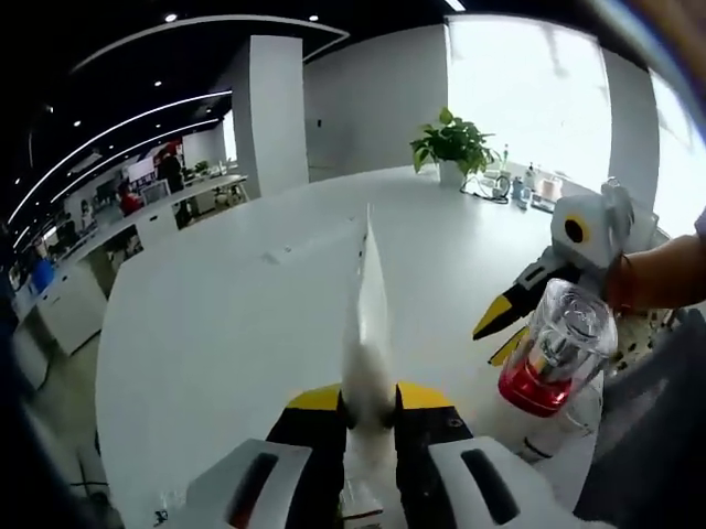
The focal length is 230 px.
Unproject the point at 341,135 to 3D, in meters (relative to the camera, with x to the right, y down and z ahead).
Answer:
(-0.295, -1.904, 2.671)

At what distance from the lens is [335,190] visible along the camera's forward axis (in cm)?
89.3

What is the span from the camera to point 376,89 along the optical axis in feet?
6.791

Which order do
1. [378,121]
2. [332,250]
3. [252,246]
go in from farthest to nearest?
[378,121] > [252,246] > [332,250]

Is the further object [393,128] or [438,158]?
[393,128]

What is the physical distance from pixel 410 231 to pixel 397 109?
237.9 centimetres

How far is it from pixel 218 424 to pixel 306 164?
2906mm

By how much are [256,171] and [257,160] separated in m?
0.128

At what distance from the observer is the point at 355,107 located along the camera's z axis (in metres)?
2.343

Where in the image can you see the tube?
(372, 321)

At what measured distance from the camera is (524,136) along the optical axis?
1432 millimetres

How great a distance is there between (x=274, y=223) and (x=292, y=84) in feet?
8.184

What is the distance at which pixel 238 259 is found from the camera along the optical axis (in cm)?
44.5

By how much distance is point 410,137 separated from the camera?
7.132ft

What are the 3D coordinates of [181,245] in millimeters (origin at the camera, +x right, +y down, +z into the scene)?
(-567, -102, 557)

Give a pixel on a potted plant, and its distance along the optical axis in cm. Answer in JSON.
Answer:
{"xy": [450, 143], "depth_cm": 83.3}

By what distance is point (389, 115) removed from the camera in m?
2.169

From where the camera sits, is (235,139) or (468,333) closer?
(468,333)

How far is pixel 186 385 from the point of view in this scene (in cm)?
19.8
